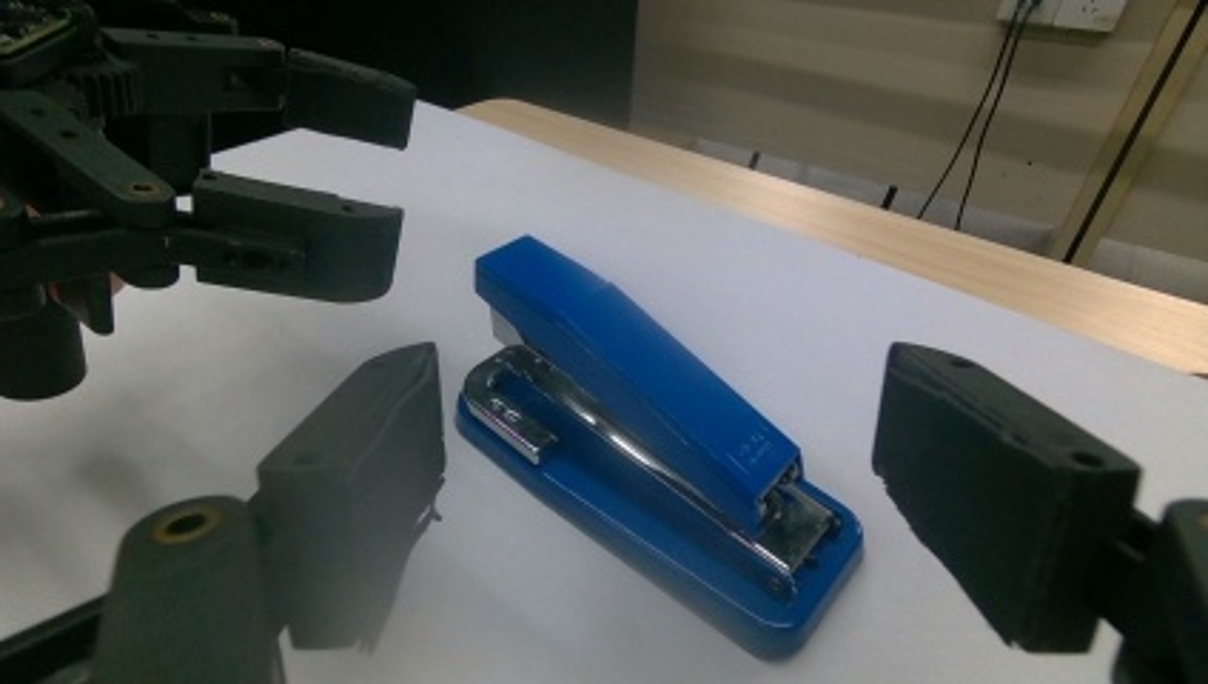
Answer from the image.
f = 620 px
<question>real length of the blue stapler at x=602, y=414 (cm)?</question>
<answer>Around 12.3 centimetres, longest side.</answer>
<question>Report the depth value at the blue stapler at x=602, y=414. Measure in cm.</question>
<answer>Estimated at 18.5 centimetres.</answer>
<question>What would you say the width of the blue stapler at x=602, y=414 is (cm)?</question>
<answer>I'd put it at 6.0 centimetres.</answer>
